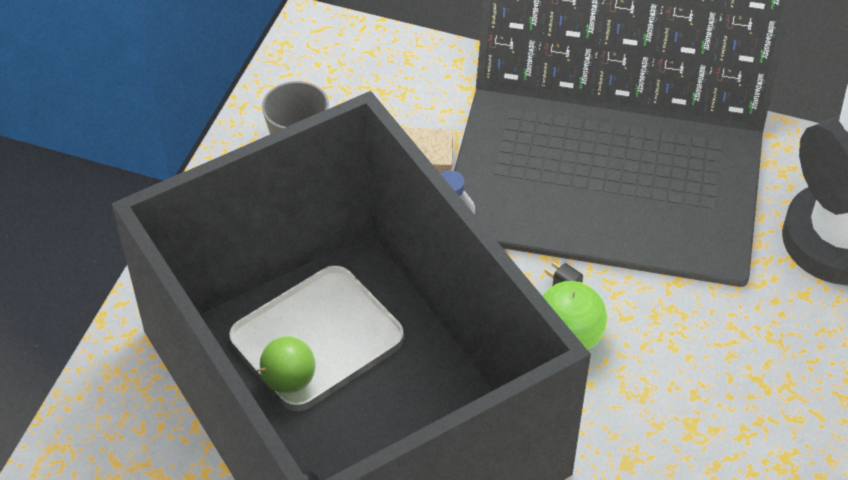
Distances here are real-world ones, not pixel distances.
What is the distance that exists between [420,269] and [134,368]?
33.1cm

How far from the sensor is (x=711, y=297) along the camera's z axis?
1.689 metres

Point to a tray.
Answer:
[328, 329]

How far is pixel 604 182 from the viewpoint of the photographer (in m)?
1.782

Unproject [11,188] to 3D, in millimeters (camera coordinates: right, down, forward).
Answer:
(-747, -93, 2703)

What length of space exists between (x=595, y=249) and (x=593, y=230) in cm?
2.8

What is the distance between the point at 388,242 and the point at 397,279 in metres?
0.044

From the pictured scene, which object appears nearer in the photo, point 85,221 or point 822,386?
point 822,386

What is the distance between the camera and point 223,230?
1593 mm

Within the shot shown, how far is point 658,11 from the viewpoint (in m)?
1.775

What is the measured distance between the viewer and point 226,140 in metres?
1.842

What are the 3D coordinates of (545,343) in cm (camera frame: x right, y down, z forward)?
(11.6, 9.9, 142.3)

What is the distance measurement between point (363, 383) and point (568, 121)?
1.483 ft

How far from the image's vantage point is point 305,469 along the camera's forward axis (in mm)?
1509

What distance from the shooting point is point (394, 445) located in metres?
1.313

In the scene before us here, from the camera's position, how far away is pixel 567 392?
1403mm

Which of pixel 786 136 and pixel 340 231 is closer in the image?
pixel 340 231
